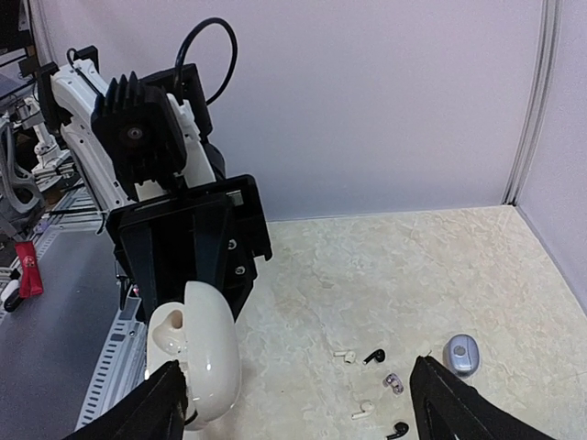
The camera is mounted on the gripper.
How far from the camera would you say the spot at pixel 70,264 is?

591 millimetres

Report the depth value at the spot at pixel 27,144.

2251 millimetres

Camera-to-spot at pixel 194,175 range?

187 millimetres

